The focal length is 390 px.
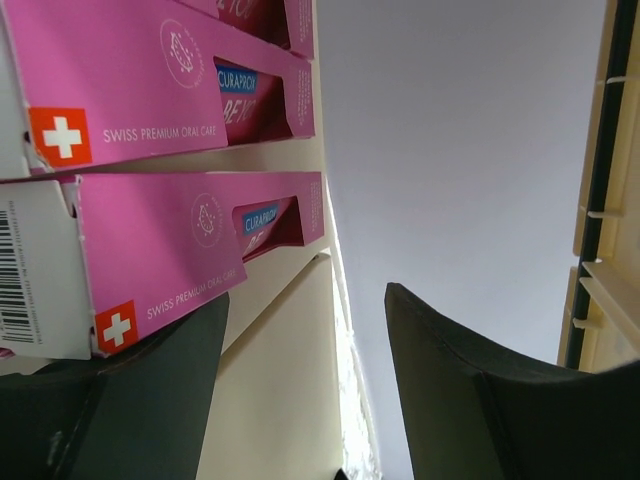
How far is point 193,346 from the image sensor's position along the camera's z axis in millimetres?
112

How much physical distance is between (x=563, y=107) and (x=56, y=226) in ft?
1.21

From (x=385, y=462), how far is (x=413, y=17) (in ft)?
2.77

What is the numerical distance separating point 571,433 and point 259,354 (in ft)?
0.63

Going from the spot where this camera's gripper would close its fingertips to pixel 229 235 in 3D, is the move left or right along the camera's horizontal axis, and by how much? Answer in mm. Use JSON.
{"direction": "left", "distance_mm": 23}

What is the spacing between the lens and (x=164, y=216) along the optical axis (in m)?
0.09

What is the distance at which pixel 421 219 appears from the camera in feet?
1.39

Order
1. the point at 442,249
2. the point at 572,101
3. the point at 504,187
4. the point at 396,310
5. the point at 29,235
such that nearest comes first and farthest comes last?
the point at 29,235, the point at 396,310, the point at 572,101, the point at 504,187, the point at 442,249

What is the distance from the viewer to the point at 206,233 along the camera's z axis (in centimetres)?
11.2

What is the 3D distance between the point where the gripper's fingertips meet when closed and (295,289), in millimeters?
121

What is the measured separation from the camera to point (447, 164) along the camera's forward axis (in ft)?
1.24

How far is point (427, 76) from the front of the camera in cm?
33.4

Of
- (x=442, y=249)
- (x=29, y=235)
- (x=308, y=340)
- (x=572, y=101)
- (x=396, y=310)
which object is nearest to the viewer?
(x=29, y=235)

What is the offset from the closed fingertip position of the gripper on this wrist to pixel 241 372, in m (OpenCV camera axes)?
(-0.035, 0.047, 0.051)

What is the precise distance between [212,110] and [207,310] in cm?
6.1

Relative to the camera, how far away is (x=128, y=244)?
0.275 feet

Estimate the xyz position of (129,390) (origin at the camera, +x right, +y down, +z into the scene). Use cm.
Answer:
(-3.8, 2.9, 7.7)

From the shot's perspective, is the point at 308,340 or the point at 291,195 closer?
the point at 291,195

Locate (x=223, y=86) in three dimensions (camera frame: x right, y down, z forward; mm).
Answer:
(-31, -50, 124)

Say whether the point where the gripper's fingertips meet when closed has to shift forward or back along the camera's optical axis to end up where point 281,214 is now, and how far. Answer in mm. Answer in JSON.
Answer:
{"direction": "forward", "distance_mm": 31}

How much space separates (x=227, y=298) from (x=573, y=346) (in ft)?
0.85

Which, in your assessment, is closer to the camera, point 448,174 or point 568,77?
point 568,77

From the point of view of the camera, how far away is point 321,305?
1.045ft

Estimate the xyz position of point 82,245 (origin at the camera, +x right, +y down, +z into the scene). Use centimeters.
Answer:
(-4.5, 0.0, 7.3)

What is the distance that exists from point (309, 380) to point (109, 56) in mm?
265

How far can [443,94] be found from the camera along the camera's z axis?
0.34 m

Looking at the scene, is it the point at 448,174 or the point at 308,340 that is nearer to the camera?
the point at 308,340
